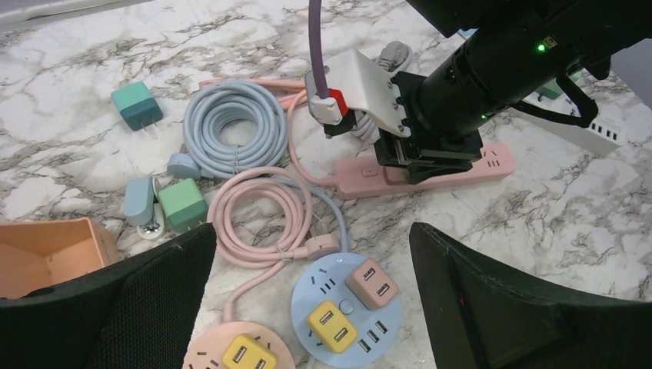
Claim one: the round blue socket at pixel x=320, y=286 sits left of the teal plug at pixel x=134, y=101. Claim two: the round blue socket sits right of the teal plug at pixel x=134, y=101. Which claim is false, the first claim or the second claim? The first claim
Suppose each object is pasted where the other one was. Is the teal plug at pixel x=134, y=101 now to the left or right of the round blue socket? Right
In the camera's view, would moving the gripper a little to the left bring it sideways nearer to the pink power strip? No
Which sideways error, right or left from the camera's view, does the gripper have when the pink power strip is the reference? Left
